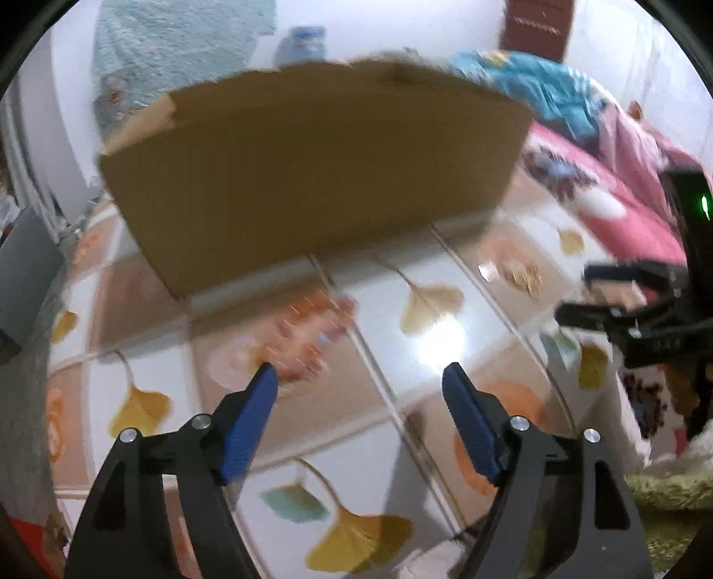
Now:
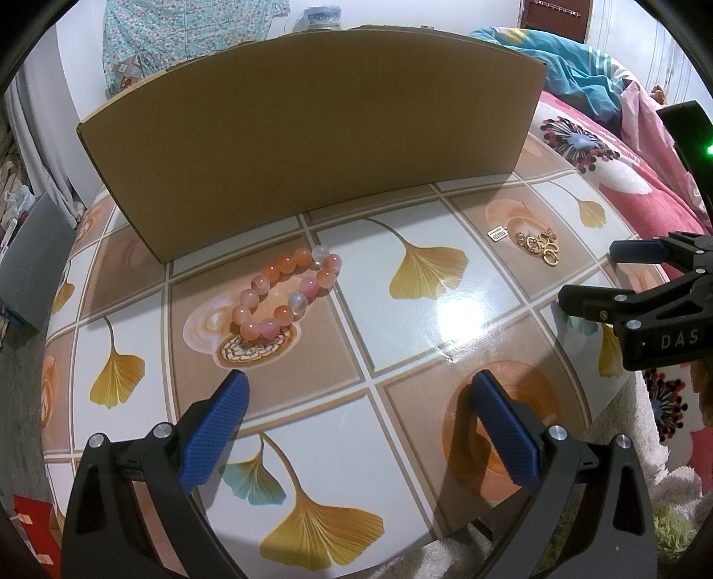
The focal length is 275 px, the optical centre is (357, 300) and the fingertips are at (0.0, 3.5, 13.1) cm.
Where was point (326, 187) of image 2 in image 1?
[337, 231]
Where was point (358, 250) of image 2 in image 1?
[369, 291]
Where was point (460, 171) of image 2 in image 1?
[453, 208]
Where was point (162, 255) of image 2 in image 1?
[178, 291]
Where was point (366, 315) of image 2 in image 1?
[383, 350]
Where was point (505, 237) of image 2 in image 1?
[494, 273]
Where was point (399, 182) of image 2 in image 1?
[399, 223]
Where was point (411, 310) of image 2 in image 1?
[419, 344]
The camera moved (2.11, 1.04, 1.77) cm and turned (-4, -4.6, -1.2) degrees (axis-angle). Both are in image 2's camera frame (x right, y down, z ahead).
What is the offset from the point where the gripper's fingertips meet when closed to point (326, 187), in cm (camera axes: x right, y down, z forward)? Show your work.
Match in image 1: (337, 231)
Lens distortion: small
Corrected for the turn = (337, 231) rotated by (4, 4.6, 1.2) degrees = (361, 210)
Parallax in x = 361 - 326 = 35 px
Pixels from centre = 361 - 357 = 4 px
Depth = (focal length * move right - pixels from centre * move ahead) / parallax = (275 * 2.11 - 4 * 1.77) / 35 = (580.25 - 7.08) / 35 = 573.17 / 35 = 16.4 cm
Right of the camera: about -2.0 cm
Down from the camera: about -7.2 cm
Offset = (right, down, depth) - fingertips = (-2.0, -7.2, 16.4) - (0.0, 3.5, 13.1) = (-2.0, -10.7, 3.3) cm
Is that point where the fingertips would close? no
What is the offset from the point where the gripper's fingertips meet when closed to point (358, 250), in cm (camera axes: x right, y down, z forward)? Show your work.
Match in image 1: (369, 291)
Lens distortion: small
Corrected for the turn = (369, 291) rotated by (4, 4.6, 1.2) degrees = (392, 272)
Parallax in x = 392 - 358 = 34 px
Pixels from centre = 392 - 357 = 35 px
Depth = (focal length * move right - pixels from centre * move ahead) / parallax = (275 * 2.11 - 35 * 1.77) / 34 = (580.25 - 61.95) / 34 = 518.3 / 34 = 15.2 cm
Right of the camera = (x - centre x) * depth / focal length = (358 - 357) * 15.2 / 275 = 0.1 cm
Down from the camera = (y - centre y) * depth / focal length = (250 - 300) * 15.2 / 275 = -2.8 cm
Offset = (right, down, depth) - fingertips = (0.1, -2.8, 15.2) - (0.0, 3.5, 13.1) = (0.1, -6.3, 2.1) cm
Is that point where the fingertips would close? no
